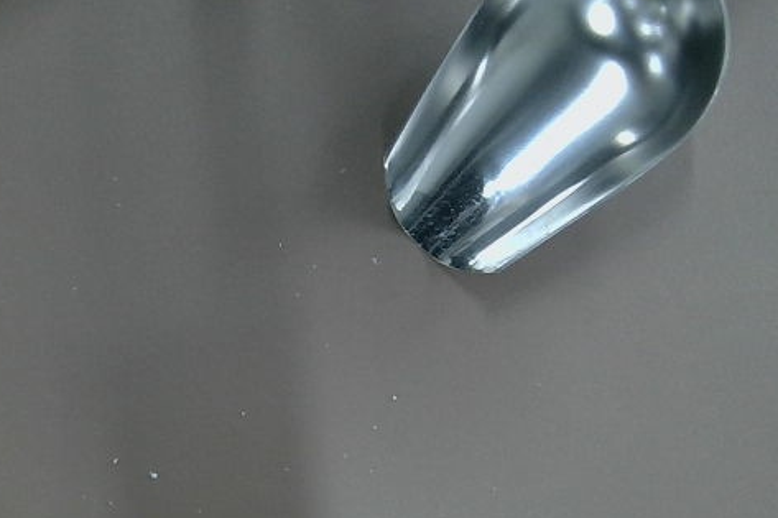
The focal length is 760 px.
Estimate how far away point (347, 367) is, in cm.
35.0
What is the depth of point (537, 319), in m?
0.342
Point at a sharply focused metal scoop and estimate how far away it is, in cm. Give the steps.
Location: (576, 76)
Opposite edges: (457, 38), (649, 168)
Apparent size = √((649 − 457)² + (168 − 38)²) = 232 px
Real size ≈ 9.4 cm
Distance from the camera = focal length × real size ÷ apparent size = 760 × 9.4 ÷ 232 = 30.8 cm
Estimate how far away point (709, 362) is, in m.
0.337
